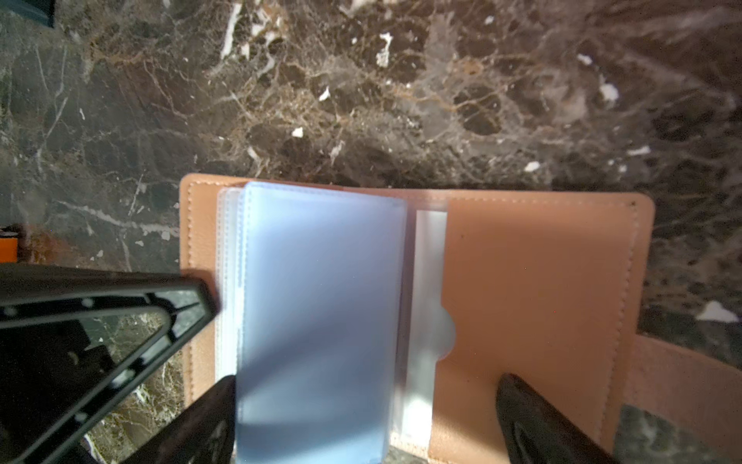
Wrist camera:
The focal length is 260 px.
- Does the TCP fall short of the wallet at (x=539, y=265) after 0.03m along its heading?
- Nope.
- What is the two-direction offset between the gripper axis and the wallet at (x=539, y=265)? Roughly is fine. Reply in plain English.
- The end effector points straight at the wallet at (x=539, y=265) after shifting 0.06m right and 0.04m up.
